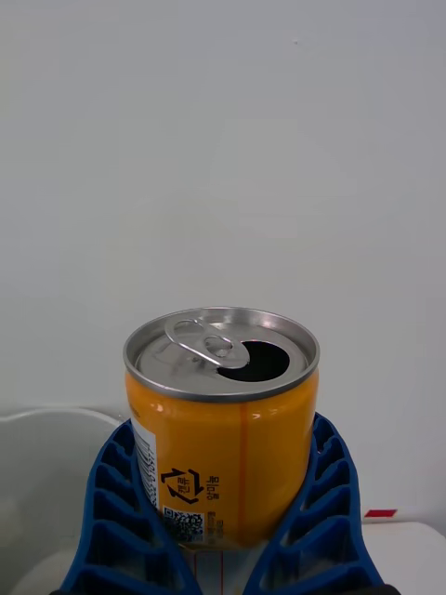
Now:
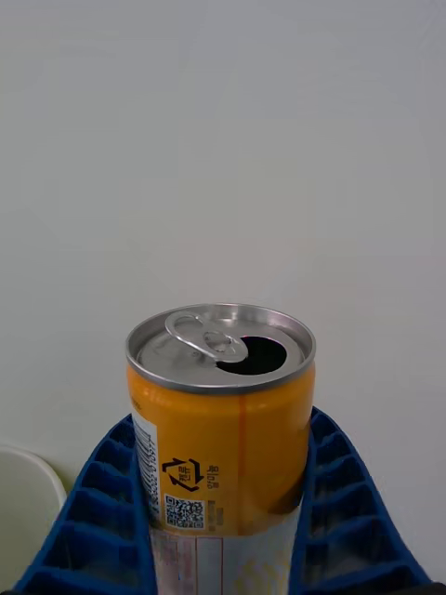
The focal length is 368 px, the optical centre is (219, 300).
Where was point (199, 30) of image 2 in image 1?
out of view
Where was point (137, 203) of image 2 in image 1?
out of view
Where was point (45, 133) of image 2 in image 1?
out of view
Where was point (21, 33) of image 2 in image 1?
out of view
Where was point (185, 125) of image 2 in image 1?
out of view
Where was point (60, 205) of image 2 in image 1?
out of view
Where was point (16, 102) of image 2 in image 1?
out of view
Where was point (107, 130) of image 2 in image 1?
out of view
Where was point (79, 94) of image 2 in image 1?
out of view
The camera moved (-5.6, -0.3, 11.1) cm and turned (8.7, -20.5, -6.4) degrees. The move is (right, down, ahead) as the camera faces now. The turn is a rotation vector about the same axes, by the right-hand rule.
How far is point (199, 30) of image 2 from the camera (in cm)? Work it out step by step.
Same point in image 1: out of view, so can't triangulate
Estimated depth: about 21.8 cm
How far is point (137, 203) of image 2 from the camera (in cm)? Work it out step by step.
Same point in image 1: out of view, so can't triangulate
Estimated depth: about 25.0 cm
